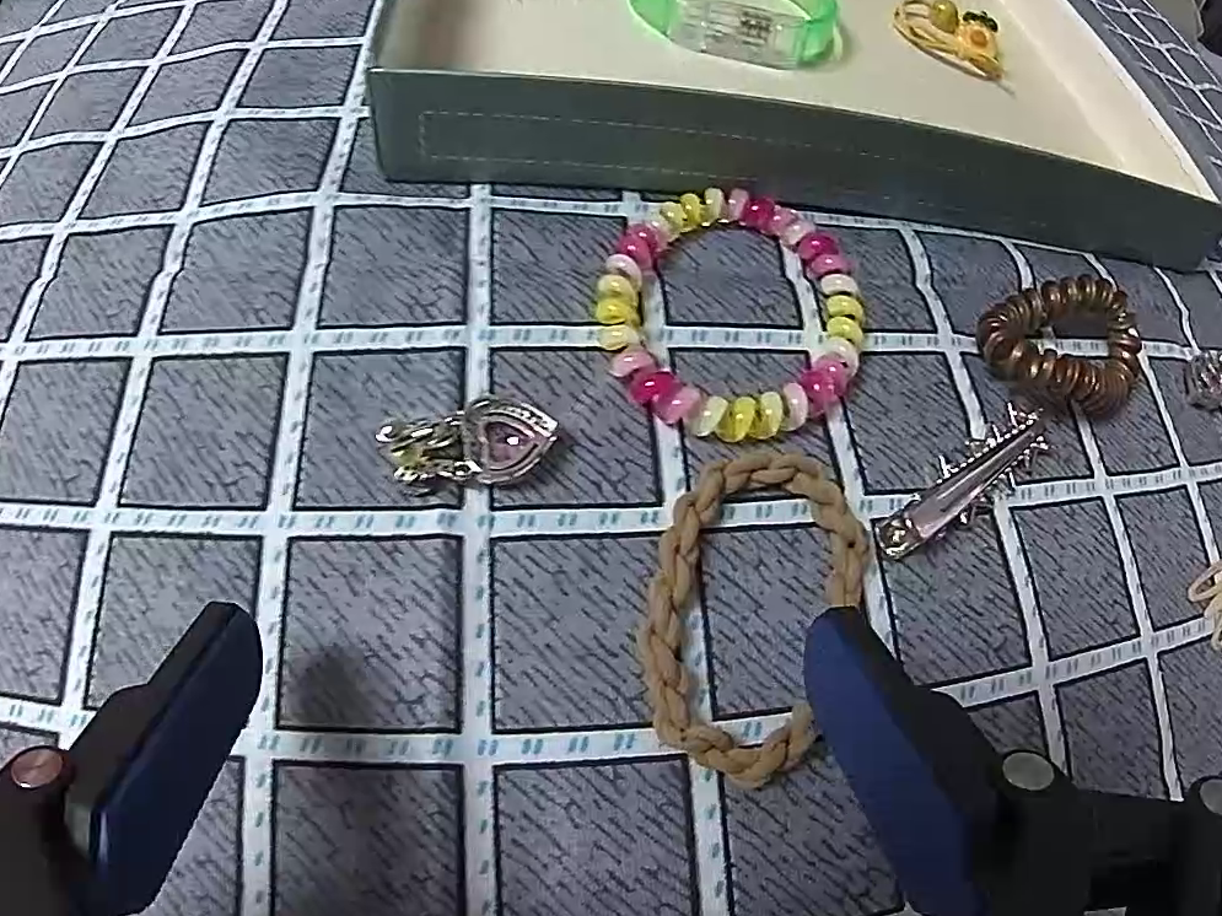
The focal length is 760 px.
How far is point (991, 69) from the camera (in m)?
0.24
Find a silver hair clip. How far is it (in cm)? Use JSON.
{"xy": [963, 481], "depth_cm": 14.4}
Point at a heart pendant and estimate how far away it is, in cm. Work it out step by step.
Location: (477, 441)
Edges: (390, 465), (557, 426)
Size in the image = √((557 − 390)² + (465 − 426)²) = 171 px
Actual size ≈ 3.4 cm
Distance from the camera = focal length × actual size ÷ size in the image = 760 × 3.4 ÷ 171 = 15.1 cm
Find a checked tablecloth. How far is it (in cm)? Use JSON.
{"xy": [28, 365], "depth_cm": 15.6}
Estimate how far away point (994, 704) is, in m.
0.12
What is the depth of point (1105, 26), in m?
0.33
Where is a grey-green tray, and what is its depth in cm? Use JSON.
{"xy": [766, 141], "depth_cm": 17.4}
